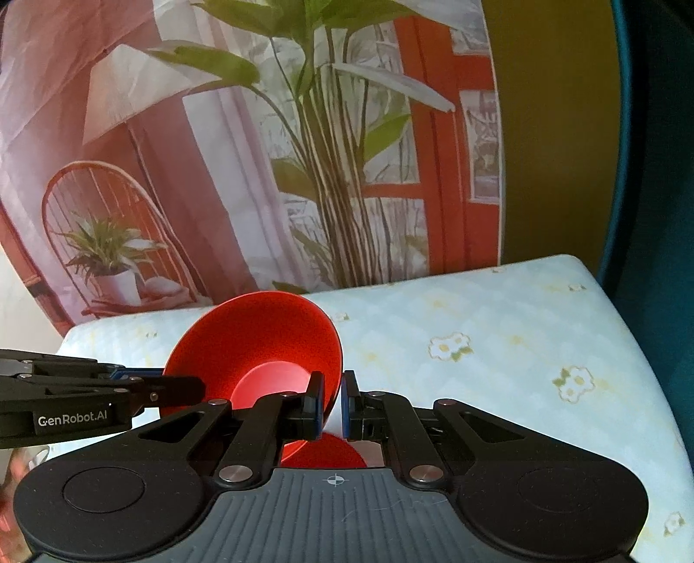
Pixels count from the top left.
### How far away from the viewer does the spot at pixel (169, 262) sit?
524mm.

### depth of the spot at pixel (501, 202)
373mm.

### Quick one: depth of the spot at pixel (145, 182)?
420mm.

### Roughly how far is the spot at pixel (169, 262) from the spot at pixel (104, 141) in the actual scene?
250mm.

